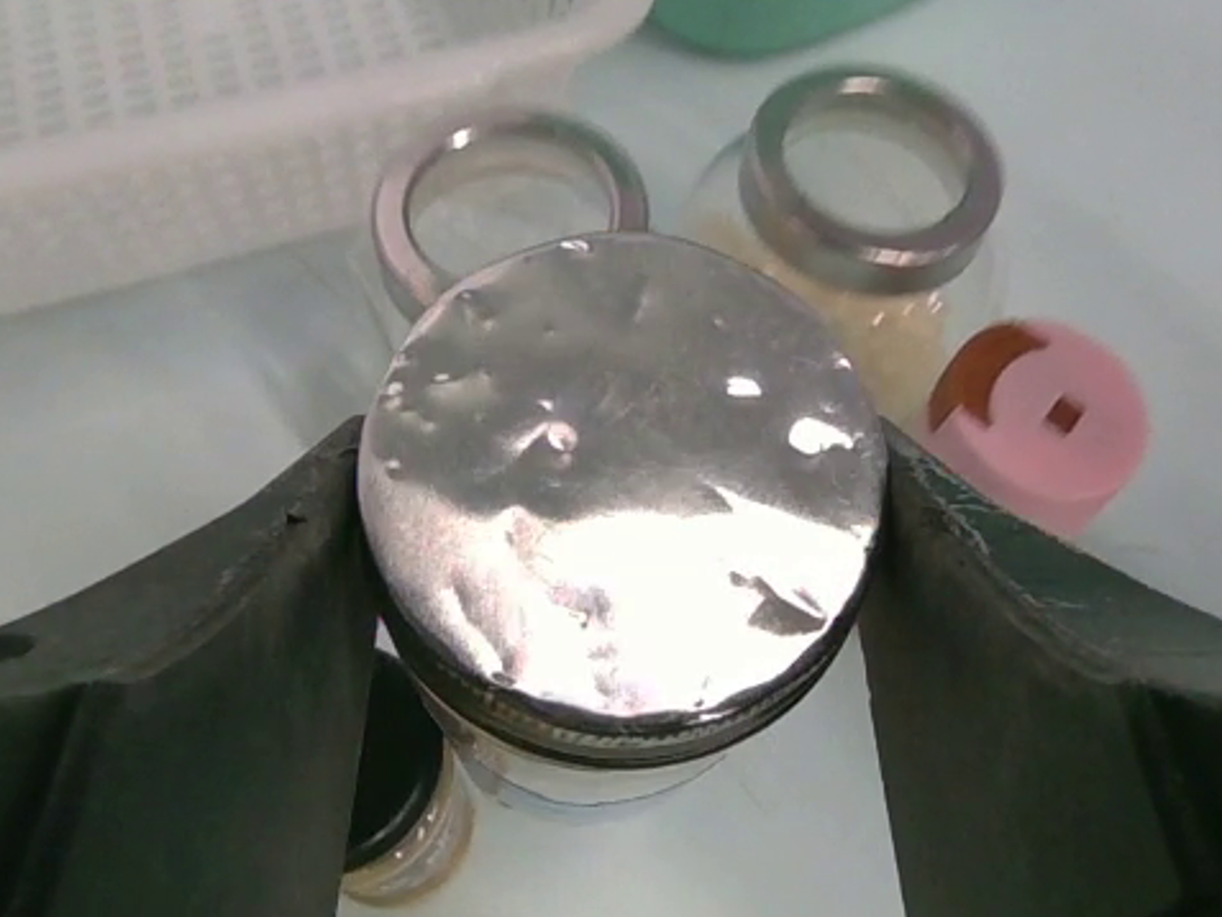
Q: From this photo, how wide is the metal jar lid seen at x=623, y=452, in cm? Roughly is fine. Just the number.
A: 5
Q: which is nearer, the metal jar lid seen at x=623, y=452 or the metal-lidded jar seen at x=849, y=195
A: metal jar lid
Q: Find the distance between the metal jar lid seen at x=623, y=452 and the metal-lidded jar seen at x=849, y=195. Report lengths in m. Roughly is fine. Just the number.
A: 0.19
